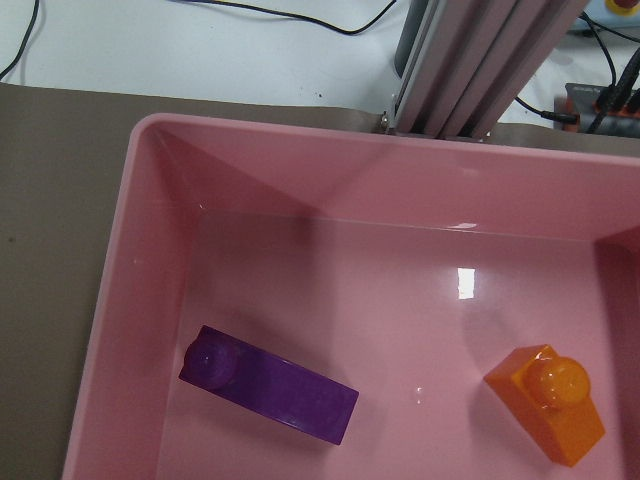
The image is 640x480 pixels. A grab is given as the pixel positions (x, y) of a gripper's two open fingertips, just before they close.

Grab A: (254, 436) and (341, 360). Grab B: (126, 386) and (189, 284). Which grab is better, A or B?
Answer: A

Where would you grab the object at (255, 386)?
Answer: [[250, 434], [291, 339]]

